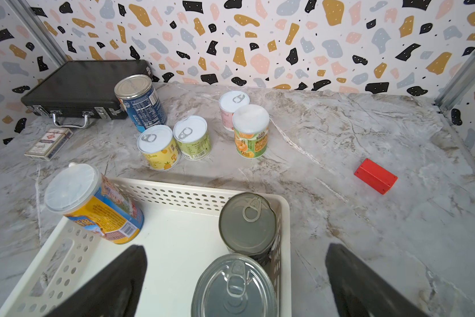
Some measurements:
1. remaining end effector advance to the pink can located at (x=234, y=99)? No need to be exact.
40 cm
2. Forward gap along the gripper's pointing direction between gripper tips and the white-lidded can located at (x=190, y=133)? No need to be exact.
32 cm
3. Depth of the navy can located at (x=135, y=92) from the viewer? No need to be exact.
43 cm
4. is it lined up with the pink can located at (x=234, y=99) within 4.4 cm or not
yes
5. teleop check: sideways distance from claw to the navy can located at (x=135, y=92)? No need to be exact.
left 23 cm
